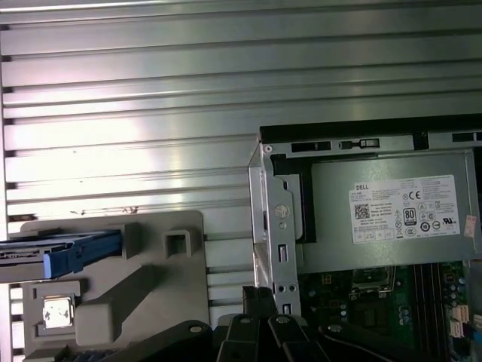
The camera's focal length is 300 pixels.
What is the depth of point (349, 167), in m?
0.209
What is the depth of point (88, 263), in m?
0.249
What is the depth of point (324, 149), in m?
0.200
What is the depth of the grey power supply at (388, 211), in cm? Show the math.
Actual size ~ 7.7 cm
Edge pixels: (384, 154), (392, 263)
Apparent size = sqrt((392 - 384)**2 + (263 - 154)**2) = 109 px
Depth = focal length * actual size / apparent size = 300 * 7.7 / 109 = 21.2 cm
